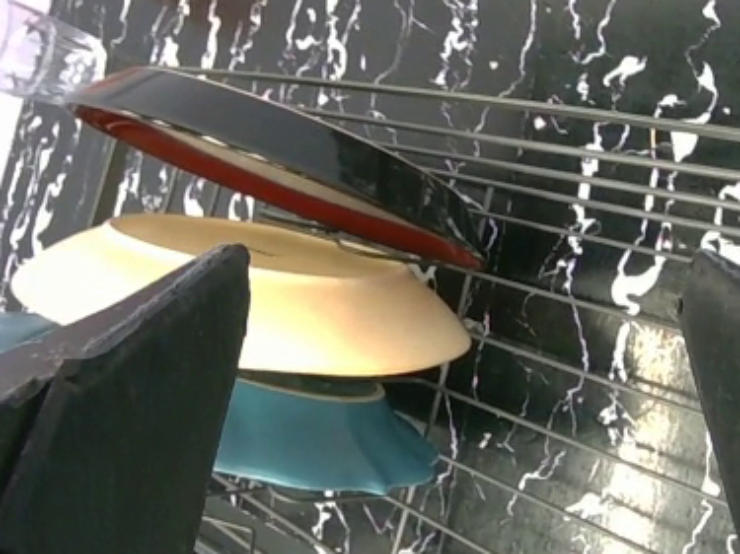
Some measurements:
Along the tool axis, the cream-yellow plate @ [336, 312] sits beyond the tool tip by 63 millimetres.
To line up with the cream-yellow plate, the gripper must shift left.
